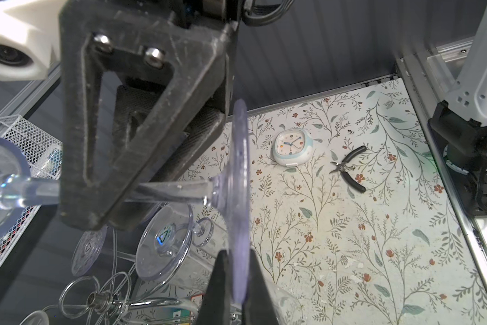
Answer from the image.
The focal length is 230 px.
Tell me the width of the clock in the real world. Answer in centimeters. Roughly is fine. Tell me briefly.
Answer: From the image, the width of the clock is estimated at 10cm.
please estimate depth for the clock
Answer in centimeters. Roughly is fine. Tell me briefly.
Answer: The camera is separated from the clock by 60cm.
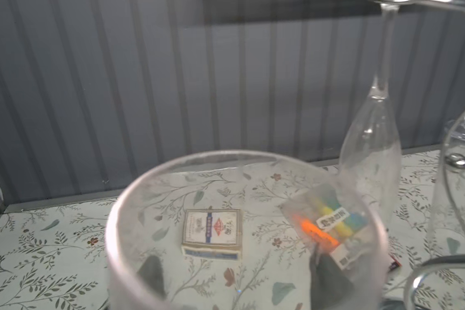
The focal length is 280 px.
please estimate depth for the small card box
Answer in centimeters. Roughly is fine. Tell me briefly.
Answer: The camera is separated from the small card box by 11cm.
